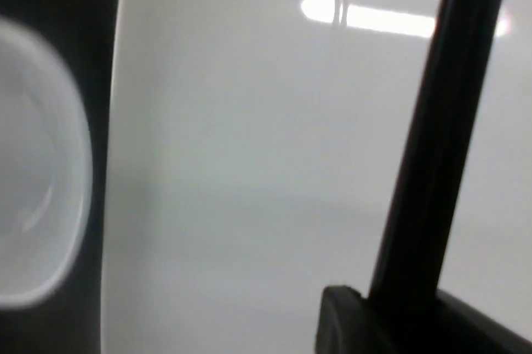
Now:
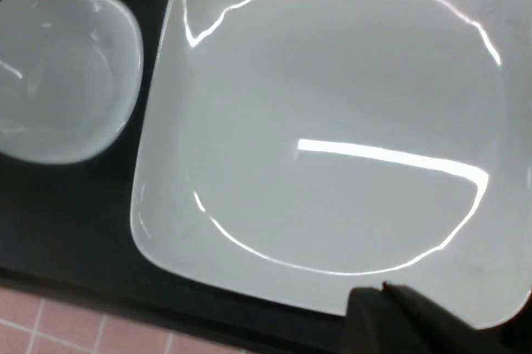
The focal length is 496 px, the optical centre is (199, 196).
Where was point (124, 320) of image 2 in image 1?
out of view
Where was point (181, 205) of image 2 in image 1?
[168, 342]
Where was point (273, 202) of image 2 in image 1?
[283, 337]
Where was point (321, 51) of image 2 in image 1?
[336, 136]
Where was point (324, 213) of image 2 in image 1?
hidden
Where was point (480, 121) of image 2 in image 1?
out of view
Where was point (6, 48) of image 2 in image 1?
out of view
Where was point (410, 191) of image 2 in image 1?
hidden
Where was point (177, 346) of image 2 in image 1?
out of view
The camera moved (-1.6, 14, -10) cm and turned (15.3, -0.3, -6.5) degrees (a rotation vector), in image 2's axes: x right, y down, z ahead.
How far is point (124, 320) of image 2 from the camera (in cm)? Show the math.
Match in image 1: out of view, so can't triangulate
Depth by eye: about 34.2 cm
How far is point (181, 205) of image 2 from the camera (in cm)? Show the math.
Match in image 1: (168, 342)
Lens distortion: small
With the camera's turn undone = (168, 342) rotated by (-15.3, 0.3, 6.5) degrees = (140, 497)
Parallax in y = 497 - 205 = 292 px
Pixels from centre = 497 - 196 = 301 px
Depth = (focal length * move down - pixels from centre * move ahead) / parallax = (496 * 14 - 301 * (-10)) / 292 = (6944 - (-3010)) / 292 = 9954 / 292 = 34.1 cm
